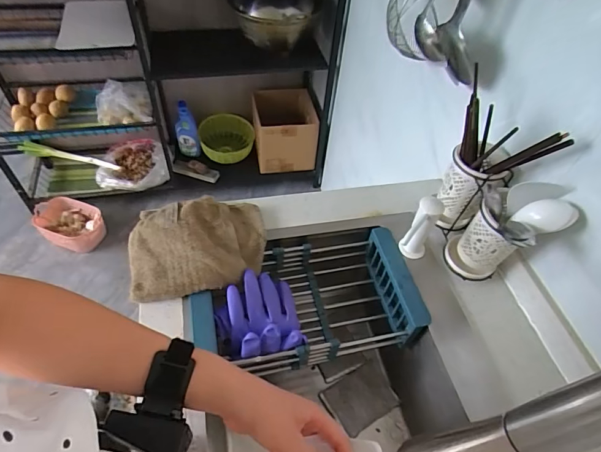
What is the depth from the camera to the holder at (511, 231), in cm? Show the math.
Edges: (446, 264), (568, 187)
True span across the line of sight ≈ 21.6 cm
Apparent span = √((568 - 446)² + (264 - 187)²) = 144 px
Focal length ≈ 390 px
Distance from the camera = focal length × true span / apparent span = 390 × 21.6 / 144 = 58.5 cm
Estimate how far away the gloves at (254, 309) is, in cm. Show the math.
Edges: (214, 314), (297, 314)
True span across the line of sight ≈ 12.6 cm
Apparent span = 297 - 214 = 83 px
Distance from the camera = focal length × true span / apparent span = 390 × 12.6 / 83 = 59.2 cm
